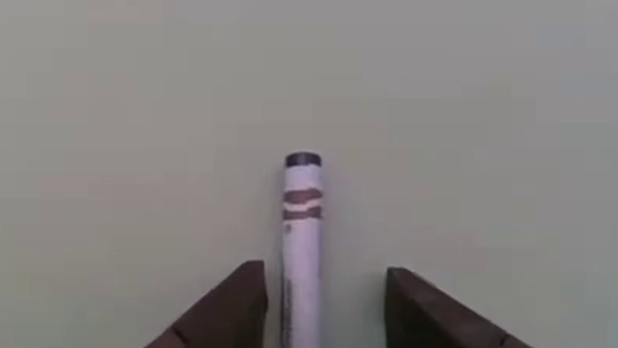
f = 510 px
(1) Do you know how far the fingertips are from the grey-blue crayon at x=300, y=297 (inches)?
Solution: 0.4 inches
